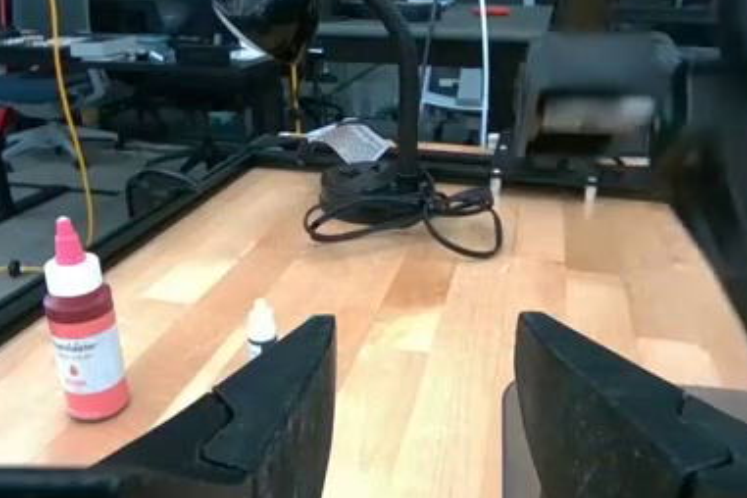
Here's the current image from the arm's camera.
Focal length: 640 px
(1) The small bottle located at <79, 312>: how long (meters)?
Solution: 0.118
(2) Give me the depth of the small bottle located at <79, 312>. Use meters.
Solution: 0.340
